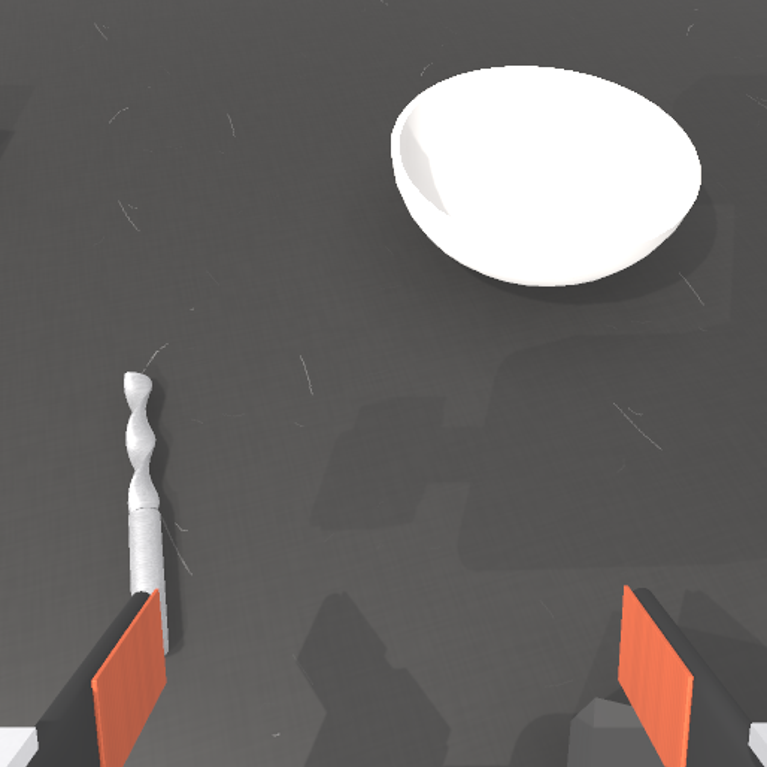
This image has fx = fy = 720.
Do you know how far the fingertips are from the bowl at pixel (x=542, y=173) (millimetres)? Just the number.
229

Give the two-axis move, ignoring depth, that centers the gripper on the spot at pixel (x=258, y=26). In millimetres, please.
70 to the left; 192 up

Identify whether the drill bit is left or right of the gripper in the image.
left

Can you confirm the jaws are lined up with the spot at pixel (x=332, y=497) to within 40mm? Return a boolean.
True

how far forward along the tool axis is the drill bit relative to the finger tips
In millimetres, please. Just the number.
73

